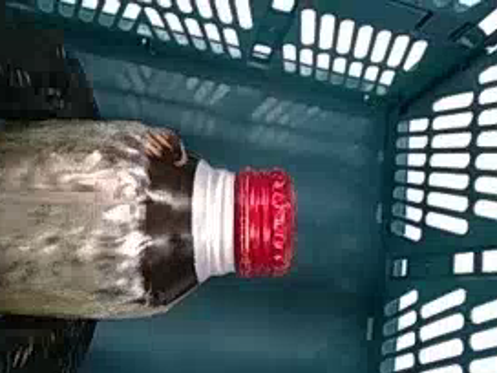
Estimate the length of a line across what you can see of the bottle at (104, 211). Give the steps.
True size ≈ 6.7 cm
Opposite edges: (102, 317), (107, 121)
Size in the image = √((107 - 102)² + (317 - 121)²) = 196 px
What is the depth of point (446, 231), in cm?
24.6
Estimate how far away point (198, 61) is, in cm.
31.2
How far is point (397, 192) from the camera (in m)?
0.305
